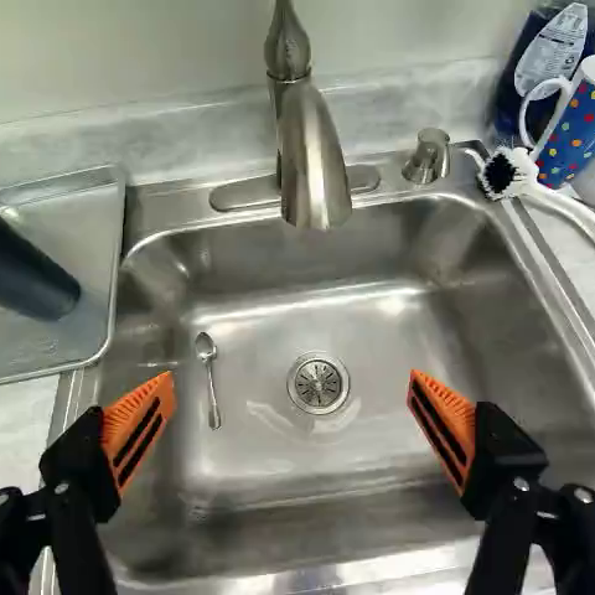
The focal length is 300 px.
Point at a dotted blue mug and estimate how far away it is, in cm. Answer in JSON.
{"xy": [591, 125], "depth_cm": 33.4}
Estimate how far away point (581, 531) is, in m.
0.09
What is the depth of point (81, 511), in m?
0.10
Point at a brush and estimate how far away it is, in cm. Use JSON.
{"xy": [586, 223], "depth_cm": 38.2}
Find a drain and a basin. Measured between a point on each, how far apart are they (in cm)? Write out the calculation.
Drain: at (320, 384), depth ~ 54.0 cm
Basin: at (251, 453), depth ~ 49.4 cm
Gap across the image ~ 15.8 cm
Depth gap = 54.0 - 49.4 = 4.6 cm
Distance = sqrt(gap across the image**2 + depth gap**2) = sqrt(15.8**2 + 4.6**2) = 16.5 cm
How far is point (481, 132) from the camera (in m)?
0.48
